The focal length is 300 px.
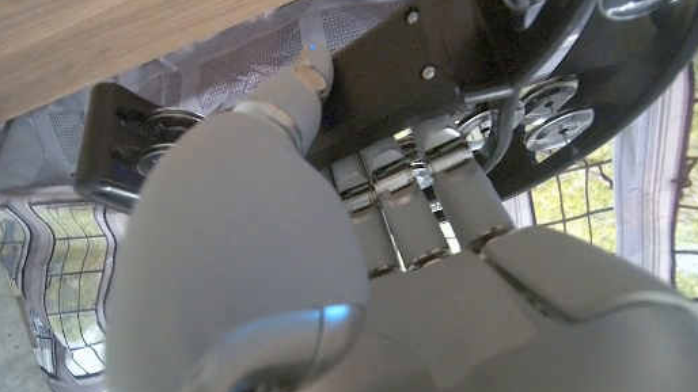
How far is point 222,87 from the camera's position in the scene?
52.6cm

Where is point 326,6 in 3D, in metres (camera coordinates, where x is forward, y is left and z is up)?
(0.513, 0.039, 0.293)

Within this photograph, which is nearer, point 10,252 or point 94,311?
point 94,311

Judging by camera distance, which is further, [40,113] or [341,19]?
[40,113]

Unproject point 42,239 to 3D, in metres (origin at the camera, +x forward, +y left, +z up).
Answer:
(0.647, 0.685, -0.089)

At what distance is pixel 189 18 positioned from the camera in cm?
48.5

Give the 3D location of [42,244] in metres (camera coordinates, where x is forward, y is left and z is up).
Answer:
(0.648, 0.686, -0.101)

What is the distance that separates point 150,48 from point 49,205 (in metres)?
0.398

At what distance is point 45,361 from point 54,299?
19.7 centimetres

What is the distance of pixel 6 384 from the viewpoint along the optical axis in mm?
664

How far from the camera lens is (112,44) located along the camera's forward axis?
488mm

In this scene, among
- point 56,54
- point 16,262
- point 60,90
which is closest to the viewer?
point 56,54

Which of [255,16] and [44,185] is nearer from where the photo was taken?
[255,16]

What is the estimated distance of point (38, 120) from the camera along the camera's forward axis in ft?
2.111

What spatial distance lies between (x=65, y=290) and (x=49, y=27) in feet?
1.600

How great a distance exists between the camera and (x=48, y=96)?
0.594 metres

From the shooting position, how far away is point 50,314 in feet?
2.034

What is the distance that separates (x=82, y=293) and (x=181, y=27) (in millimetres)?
534

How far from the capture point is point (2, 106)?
575mm

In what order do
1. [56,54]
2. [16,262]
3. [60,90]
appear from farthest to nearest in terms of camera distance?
1. [16,262]
2. [60,90]
3. [56,54]

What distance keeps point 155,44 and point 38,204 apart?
42.9 centimetres

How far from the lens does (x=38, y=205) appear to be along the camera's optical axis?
0.624 metres

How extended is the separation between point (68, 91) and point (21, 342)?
59.0 cm
